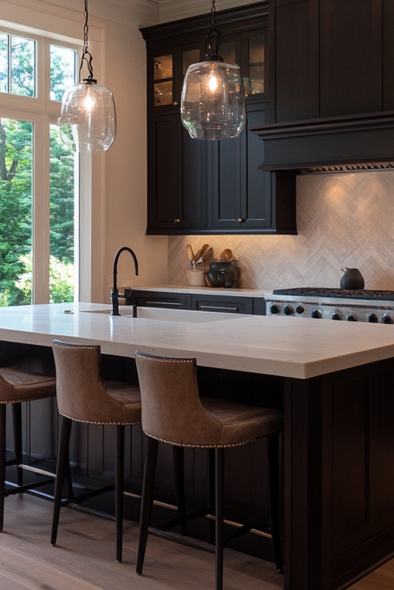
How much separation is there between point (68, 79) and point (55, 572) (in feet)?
14.5

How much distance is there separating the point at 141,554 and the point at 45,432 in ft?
4.13

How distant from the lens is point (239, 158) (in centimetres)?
613

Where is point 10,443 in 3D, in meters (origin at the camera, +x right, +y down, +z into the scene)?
(-1.03, 0.82, 4.30)

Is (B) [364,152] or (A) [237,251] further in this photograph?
(A) [237,251]

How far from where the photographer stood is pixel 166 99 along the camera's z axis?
21.9ft

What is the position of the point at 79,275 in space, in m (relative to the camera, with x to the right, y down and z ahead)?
(-1.00, -0.18, 6.48)

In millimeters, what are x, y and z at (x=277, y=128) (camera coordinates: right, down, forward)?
(583, -1213, 5463)

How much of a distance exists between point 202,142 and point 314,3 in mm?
1581

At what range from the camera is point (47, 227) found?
6147mm

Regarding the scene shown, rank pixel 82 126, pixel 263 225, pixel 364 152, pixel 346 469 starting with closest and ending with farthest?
1. pixel 346 469
2. pixel 82 126
3. pixel 364 152
4. pixel 263 225

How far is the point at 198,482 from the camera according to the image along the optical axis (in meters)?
3.34

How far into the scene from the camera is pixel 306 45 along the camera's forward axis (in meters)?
5.28

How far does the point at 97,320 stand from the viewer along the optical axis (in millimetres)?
3890

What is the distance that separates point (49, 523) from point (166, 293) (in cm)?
293

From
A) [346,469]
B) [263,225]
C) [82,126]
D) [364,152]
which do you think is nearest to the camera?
[346,469]

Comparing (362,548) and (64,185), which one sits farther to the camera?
(64,185)

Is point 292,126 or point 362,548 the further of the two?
point 292,126

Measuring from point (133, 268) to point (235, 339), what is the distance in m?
3.87

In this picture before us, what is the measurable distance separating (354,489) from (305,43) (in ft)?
11.4

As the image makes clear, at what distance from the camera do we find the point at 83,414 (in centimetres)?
309

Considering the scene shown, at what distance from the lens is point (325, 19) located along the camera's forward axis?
517cm

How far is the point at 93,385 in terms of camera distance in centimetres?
305
